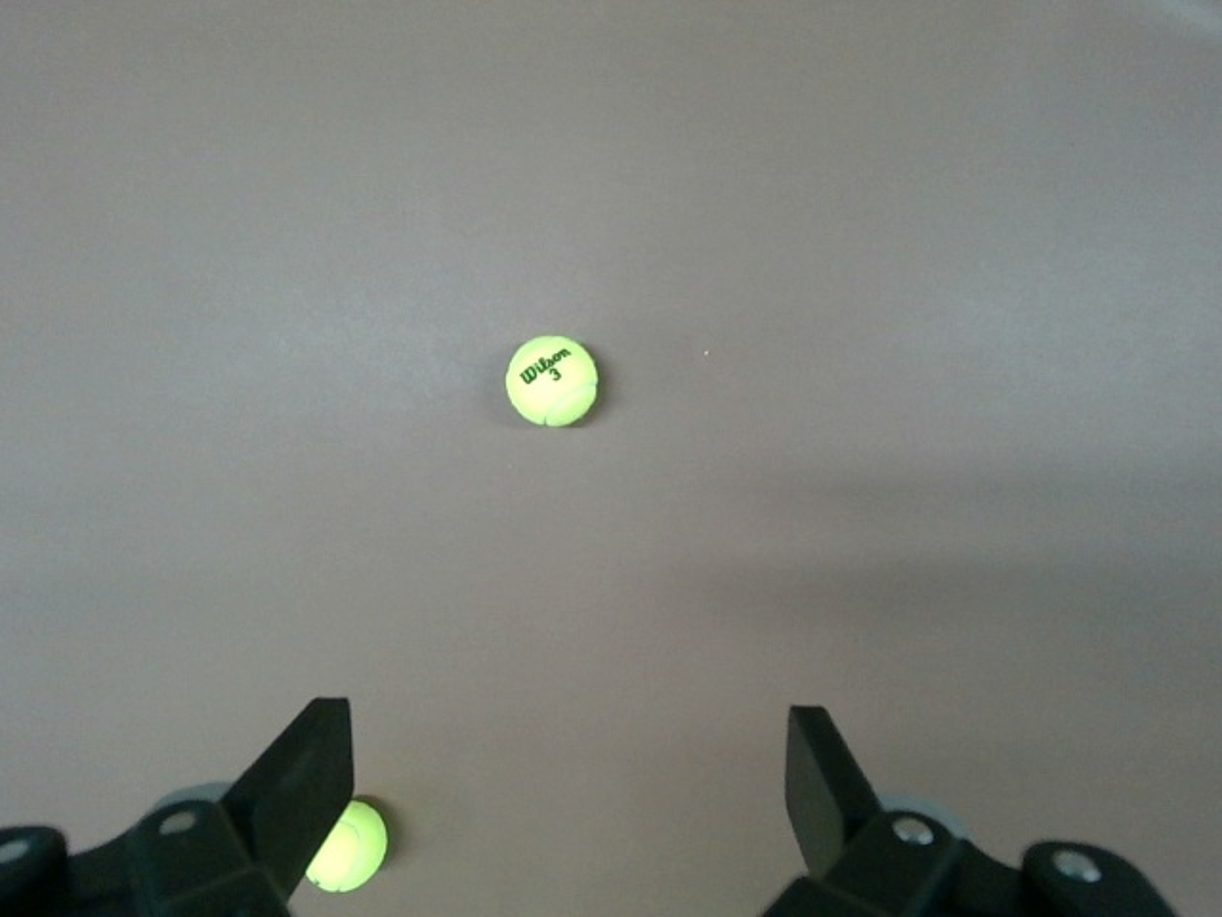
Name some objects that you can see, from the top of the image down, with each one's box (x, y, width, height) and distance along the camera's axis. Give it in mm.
- yellow tennis ball: [506, 336, 92, 90], 537 mm
- yellow tennis ball: [306, 800, 82, 92], 587 mm

